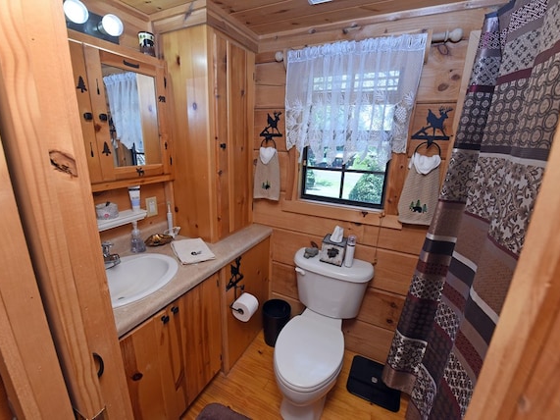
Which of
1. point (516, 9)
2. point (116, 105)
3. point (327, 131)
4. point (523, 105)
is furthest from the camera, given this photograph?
point (327, 131)

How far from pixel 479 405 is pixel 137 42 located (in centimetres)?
187

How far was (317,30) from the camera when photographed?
1436 millimetres

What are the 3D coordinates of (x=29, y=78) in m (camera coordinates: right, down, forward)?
(-0.36, -0.19, 0.34)

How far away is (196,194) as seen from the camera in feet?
5.01

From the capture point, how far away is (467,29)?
1.16m

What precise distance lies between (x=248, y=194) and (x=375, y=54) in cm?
114

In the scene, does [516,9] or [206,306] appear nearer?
[516,9]

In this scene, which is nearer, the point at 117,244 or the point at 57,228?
the point at 57,228

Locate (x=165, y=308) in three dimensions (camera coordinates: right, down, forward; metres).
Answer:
(-0.49, 0.42, 1.03)

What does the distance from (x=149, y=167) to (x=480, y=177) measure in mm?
1536

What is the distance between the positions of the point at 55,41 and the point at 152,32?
4.34 ft

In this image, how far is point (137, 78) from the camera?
1.27 m

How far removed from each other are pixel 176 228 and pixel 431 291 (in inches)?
59.4

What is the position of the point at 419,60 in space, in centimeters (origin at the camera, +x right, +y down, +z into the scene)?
(69, -74, 122)

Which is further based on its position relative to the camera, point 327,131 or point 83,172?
point 327,131

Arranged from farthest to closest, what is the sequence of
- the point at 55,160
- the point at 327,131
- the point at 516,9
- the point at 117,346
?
1. the point at 327,131
2. the point at 516,9
3. the point at 117,346
4. the point at 55,160

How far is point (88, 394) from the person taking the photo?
472 mm

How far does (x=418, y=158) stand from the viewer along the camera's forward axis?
1.31 meters

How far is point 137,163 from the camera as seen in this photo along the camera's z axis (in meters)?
1.33

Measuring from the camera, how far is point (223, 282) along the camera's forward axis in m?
1.38

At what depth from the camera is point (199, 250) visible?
1413 mm

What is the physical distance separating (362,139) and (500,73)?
0.62m
